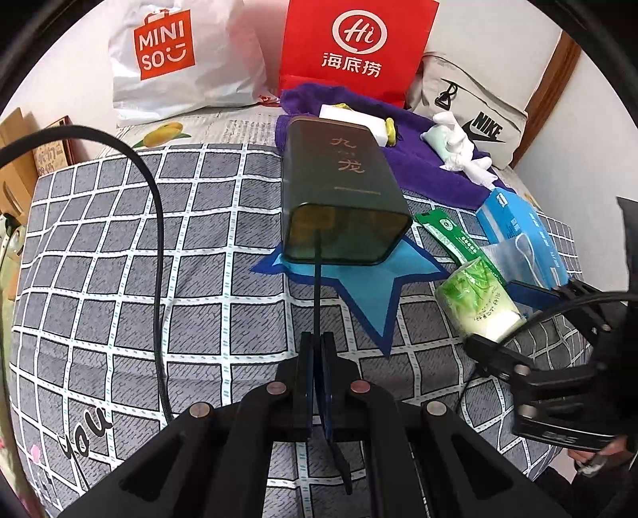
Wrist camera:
- For this image, determine the depth of the dark tin located at [339, 199]. Tell me briefly.
- Depth: 136 mm.
- For this image, determine the depth of the spot at [361, 250]. Tell me briefly.
- Depth: 175 mm.
- For this image, determine the depth of the grey checked cover located at [119, 303]. Tell me briefly.
- Depth: 135 mm.
- For this image, determine the depth of the spot at [424, 117]. Tell me briefly.
- Depth: 358 mm.
- For this image, determine the depth of the spot at [306, 277]. Tell me briefly.
- Depth: 177 mm.
- For this image, determine the depth of the spot at [400, 181]. Tell me briefly.
- Depth: 242 mm.
